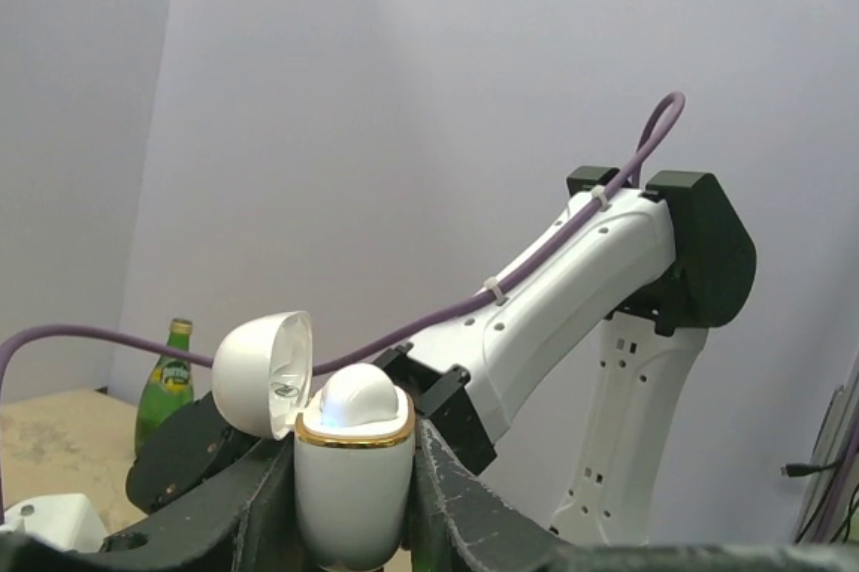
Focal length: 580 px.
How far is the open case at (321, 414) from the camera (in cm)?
10.9
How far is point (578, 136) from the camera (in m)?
0.73
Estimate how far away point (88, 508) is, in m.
0.29
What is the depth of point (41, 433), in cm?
74.8
